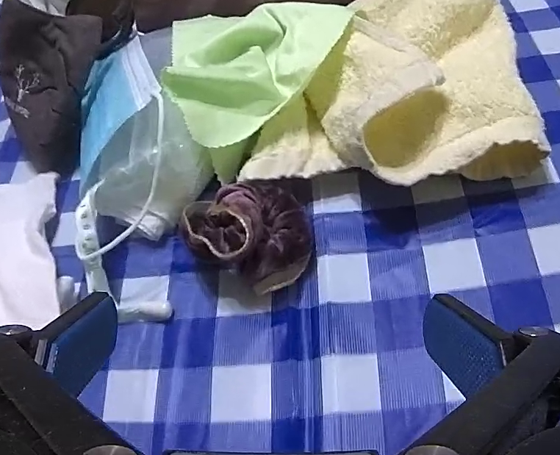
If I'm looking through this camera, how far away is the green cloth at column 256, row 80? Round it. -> I'd say 30 centimetres.
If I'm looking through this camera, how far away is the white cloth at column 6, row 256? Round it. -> I'd say 30 centimetres.
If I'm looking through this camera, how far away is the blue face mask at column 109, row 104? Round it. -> I'd say 30 centimetres.
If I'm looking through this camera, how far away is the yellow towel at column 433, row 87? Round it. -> I'd say 26 centimetres.
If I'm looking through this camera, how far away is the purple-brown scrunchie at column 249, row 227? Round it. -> I'd say 25 centimetres.
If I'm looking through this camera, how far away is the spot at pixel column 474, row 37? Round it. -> I'd say 32 centimetres.
